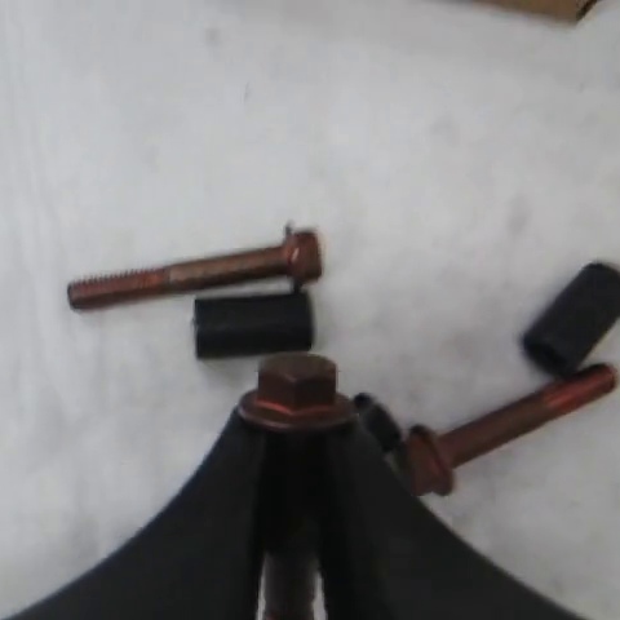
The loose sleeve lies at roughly 16 cm from the camera.
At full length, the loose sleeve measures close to 3 cm.
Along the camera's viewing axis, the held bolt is 10 cm out.
